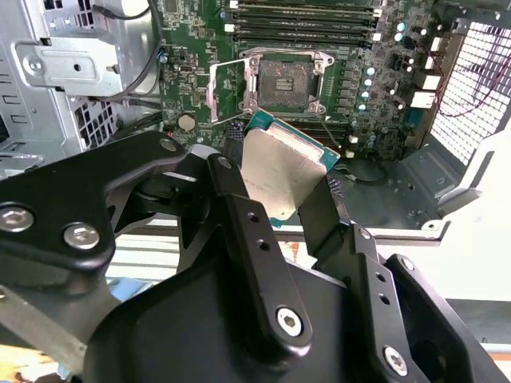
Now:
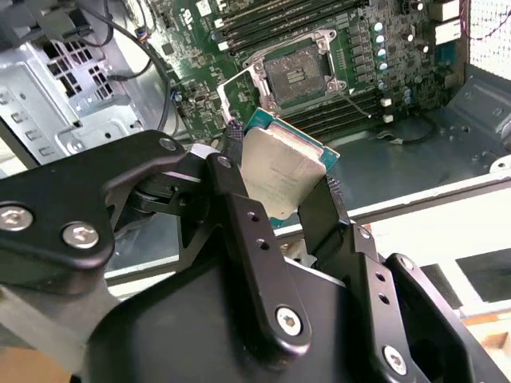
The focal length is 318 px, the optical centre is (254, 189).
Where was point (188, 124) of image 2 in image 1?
[163, 89]
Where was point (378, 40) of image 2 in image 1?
[365, 82]
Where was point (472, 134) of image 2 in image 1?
[414, 192]
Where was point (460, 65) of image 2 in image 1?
[421, 131]
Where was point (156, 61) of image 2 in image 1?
[155, 13]
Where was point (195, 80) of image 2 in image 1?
[187, 48]
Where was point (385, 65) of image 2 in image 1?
[363, 106]
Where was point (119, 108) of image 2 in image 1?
[100, 44]
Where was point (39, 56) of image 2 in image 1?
out of view
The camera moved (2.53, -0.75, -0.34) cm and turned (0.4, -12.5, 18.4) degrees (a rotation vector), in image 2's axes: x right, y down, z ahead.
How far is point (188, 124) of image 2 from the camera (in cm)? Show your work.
In image 1: (163, 89)
Lens distortion: small
Corrected for the turn = (163, 89) rotated by (-0.4, 12.5, -18.4) degrees = (209, 117)
Parallax in x = 209 - 188 = 21 px
Pixels from centre = 209 - 254 = -45 px
Depth = (focal length · move right - pixels from centre · move ahead) / parallax = (318 · 2.53 - (-45) · (-0.34)) / 21 = (804.54 - 15.3) / 21 = 789.24 / 21 = 37.6 cm
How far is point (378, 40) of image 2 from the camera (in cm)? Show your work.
In image 1: (365, 82)
Lens distortion: small
Corrected for the turn = (365, 82) rotated by (-0.4, 12.5, -18.4) degrees = (404, 31)
Parallax in x = 404 - 378 = 26 px
Pixels from centre = 404 - 254 = 150 px
Depth = (focal length · move right - pixels from centre · move ahead) / parallax = (318 · 2.53 - 150 · (-0.34)) / 26 = (804.54 - (-51)) / 26 = 855.54 / 26 = 32.9 cm
